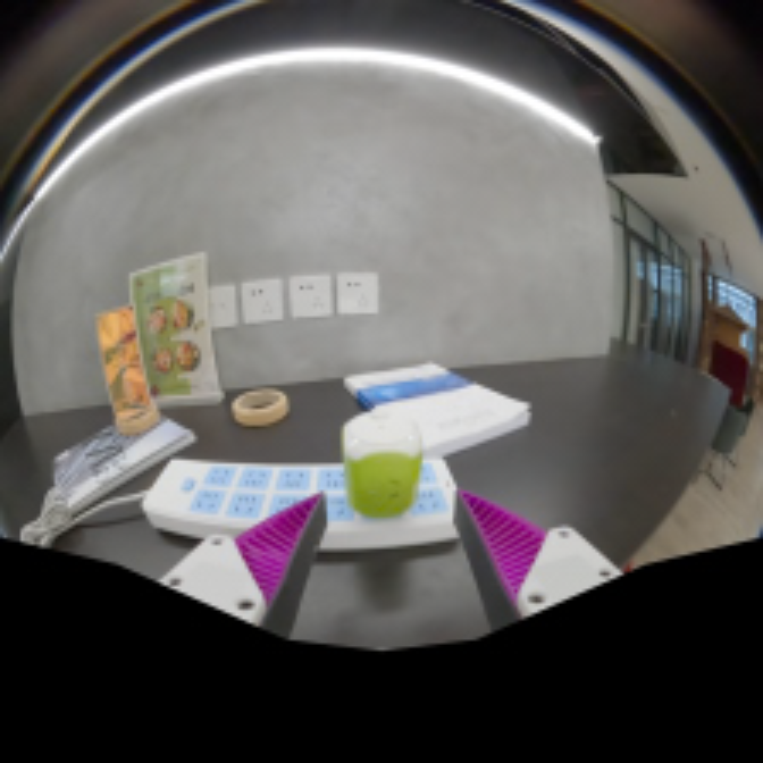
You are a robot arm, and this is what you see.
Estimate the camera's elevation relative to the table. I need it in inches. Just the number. 8.9
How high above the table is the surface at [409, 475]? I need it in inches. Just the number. 3.5
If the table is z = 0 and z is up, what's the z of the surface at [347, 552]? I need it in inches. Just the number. 0.0
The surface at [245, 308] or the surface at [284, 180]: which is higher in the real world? surface at [284, 180]
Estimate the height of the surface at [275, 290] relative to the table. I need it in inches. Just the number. 8.2
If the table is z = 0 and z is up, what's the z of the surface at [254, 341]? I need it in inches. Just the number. 4.1
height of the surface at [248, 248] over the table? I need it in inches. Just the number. 12.0
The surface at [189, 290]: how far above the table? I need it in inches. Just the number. 9.3
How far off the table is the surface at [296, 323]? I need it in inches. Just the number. 5.3
